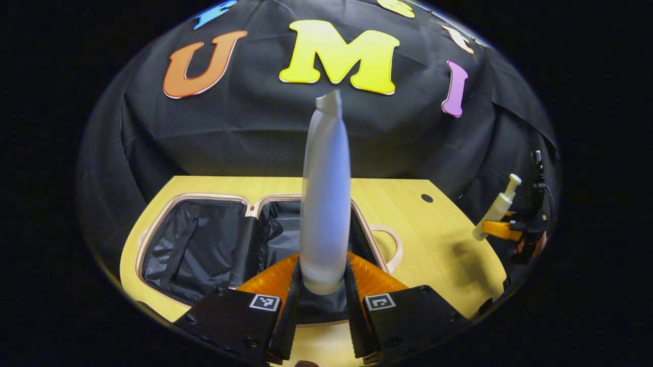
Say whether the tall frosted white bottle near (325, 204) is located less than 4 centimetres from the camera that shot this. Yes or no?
No.

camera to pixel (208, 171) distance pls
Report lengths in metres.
0.456 metres.

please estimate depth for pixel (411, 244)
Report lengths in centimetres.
34.0 centimetres.

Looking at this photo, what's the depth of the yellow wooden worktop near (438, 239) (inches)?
13.8 inches.

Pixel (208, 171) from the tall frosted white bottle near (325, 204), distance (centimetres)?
55.5 centimetres.

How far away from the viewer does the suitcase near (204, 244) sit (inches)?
8.3 inches.

